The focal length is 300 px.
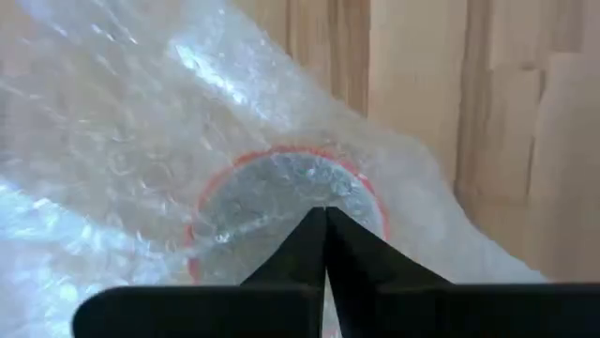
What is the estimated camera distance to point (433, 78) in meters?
0.223

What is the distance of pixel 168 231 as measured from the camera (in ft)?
0.731

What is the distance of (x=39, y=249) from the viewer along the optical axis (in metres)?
0.225

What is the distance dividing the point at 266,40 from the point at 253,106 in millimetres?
48

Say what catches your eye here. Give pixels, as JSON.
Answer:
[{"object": "bubble wrap", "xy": [280, 178]}]

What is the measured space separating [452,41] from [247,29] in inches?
5.86

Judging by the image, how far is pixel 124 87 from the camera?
0.716 ft

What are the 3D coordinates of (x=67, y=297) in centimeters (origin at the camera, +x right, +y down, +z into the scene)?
(-17.8, 9.8, 23.1)

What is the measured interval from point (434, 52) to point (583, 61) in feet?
0.366

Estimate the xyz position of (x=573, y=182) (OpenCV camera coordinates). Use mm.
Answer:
(214, 10, 233)

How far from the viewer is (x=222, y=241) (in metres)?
0.217

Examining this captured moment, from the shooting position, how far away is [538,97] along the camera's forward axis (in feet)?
0.738

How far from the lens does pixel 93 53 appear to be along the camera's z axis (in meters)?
0.217

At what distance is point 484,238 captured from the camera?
238 millimetres

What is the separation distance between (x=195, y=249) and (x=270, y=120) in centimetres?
10.8
